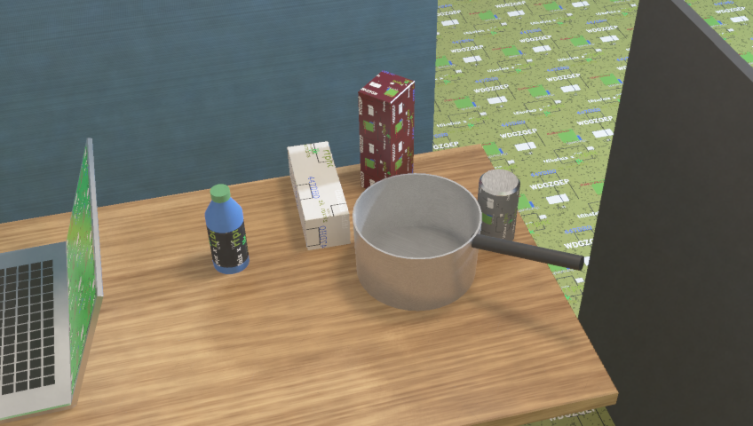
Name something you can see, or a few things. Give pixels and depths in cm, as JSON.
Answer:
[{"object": "box", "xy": [386, 128], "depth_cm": 154.8}, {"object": "can", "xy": [498, 203], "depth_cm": 147.9}]

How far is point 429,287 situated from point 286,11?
0.724m

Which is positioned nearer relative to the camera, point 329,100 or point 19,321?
point 19,321

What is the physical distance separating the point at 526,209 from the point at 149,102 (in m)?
1.178

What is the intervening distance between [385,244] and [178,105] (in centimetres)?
63.2

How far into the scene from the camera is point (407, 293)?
1421 millimetres

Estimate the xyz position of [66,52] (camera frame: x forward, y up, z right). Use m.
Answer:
(1.793, 0.308, -0.597)

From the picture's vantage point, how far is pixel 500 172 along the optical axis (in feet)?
4.938

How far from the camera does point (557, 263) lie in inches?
52.68

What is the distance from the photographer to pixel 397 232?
1575 mm

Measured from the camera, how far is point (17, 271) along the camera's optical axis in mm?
1507

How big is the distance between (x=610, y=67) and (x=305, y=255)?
1.968 m

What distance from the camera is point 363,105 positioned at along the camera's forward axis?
5.076 ft

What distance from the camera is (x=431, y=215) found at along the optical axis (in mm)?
1565

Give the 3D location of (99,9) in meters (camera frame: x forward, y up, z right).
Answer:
(1.753, 0.383, -0.520)

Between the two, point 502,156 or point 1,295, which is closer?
point 1,295

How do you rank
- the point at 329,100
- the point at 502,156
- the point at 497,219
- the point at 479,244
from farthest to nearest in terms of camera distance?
the point at 502,156 > the point at 329,100 > the point at 497,219 > the point at 479,244

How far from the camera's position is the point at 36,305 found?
1.448m
